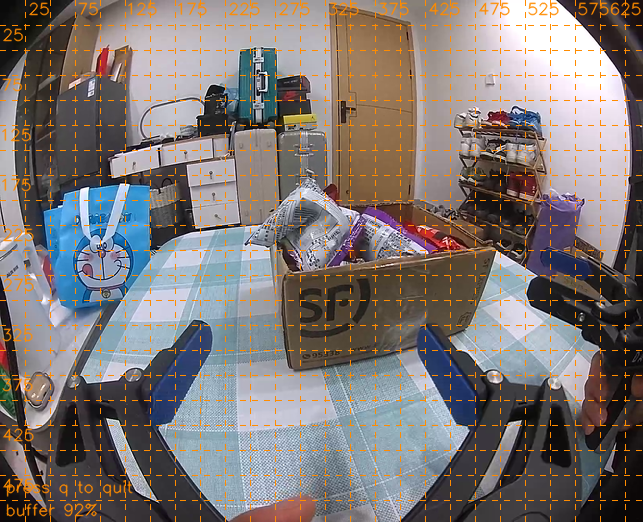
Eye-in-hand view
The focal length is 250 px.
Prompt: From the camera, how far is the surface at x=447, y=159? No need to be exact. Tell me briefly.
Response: I'd estimate 8ft.

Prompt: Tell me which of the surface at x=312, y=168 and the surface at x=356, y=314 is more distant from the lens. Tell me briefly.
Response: The surface at x=312, y=168 is further away.

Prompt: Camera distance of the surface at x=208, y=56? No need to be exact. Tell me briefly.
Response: 6ft or so.

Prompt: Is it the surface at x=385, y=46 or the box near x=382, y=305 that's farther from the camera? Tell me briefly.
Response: The surface at x=385, y=46 is farther.

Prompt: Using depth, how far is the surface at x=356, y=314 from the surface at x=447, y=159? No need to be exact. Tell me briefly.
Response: Roughly 9ft in a straight line.

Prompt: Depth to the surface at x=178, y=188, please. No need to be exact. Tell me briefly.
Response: Roughly 7ft.

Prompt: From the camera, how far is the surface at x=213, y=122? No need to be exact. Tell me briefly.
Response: The surface at x=213, y=122 sits about 6ft away.

